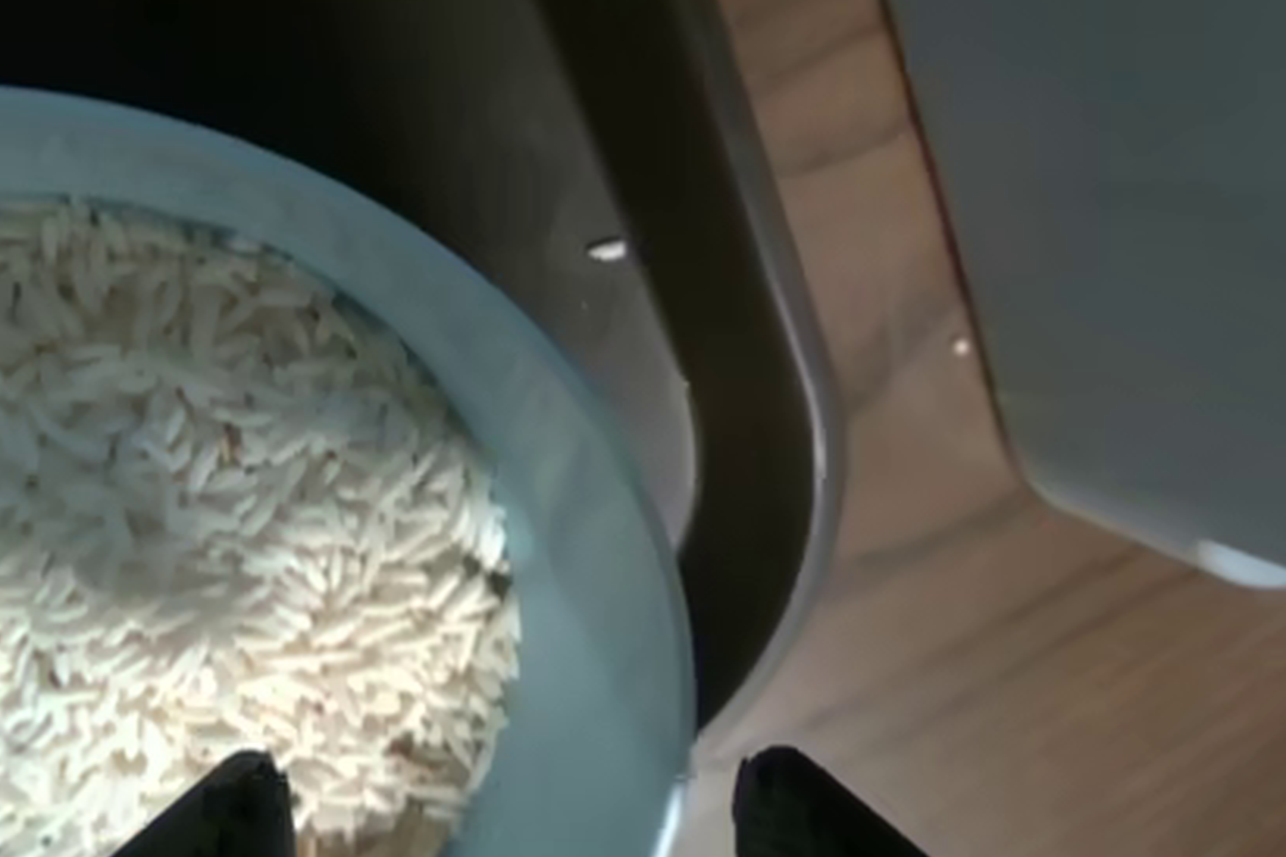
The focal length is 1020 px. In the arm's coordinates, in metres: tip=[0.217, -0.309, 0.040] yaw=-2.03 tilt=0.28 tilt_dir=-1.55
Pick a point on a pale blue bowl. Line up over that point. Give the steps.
Pale blue bowl: pixel (574, 614)
Where the gripper would land: (438, 652)
Offset right in the picture: about 0.013 m
Offset up in the picture: about 0.010 m
Picture right, in the arm's axes = (cos(yaw), sin(yaw)) = (cos(-2.03), sin(-2.03)) = (-0.443, -0.896)
Picture up, in the arm's axes = (-sin(yaw), cos(yaw)) = (0.896, -0.443)
Move = offset right * picture right + offset up * picture up = 0.013 * (-0.443, -0.896) + 0.010 * (0.896, -0.443) = (0.003, -0.016) m
New position = tip + move = (0.217, -0.309) + (0.003, -0.016) = (0.220, -0.325) m
Length of the move = sqrt(0.003^2 + (-0.016)^2) = 0.016 m
Lined up before the move (within 0.02 m)? 0.016 < 0.02, so yes
